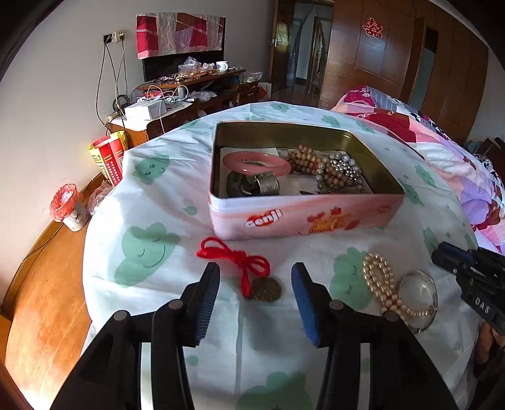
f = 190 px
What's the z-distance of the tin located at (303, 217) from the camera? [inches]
Its depth is about 6.1 inches.
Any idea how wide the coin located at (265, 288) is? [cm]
2.3 centimeters, roughly.
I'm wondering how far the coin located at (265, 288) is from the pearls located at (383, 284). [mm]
It comes to 105 millimeters.
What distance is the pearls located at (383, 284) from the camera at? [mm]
I'd estimate 136 millimeters.
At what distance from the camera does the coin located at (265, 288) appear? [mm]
136 millimeters.
